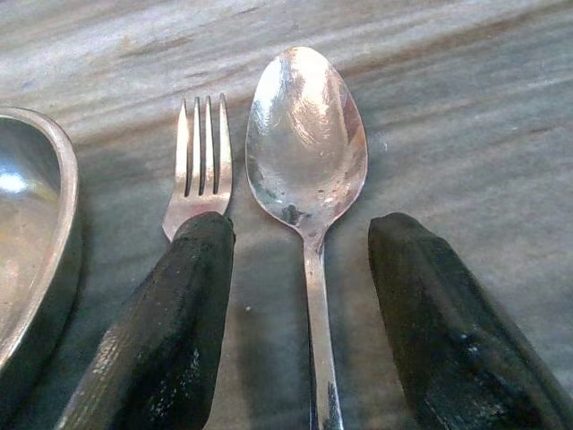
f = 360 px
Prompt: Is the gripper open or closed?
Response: The gripper is open.

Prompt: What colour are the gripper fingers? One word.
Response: Black

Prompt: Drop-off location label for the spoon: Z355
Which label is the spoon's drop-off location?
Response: The spoon's drop-off location is labelled Z355.

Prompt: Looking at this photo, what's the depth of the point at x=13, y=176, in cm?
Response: 13.8

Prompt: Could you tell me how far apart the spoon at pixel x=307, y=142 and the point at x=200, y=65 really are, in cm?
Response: 7.3

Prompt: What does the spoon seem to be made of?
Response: The spoon seems to be made of shiny metal.

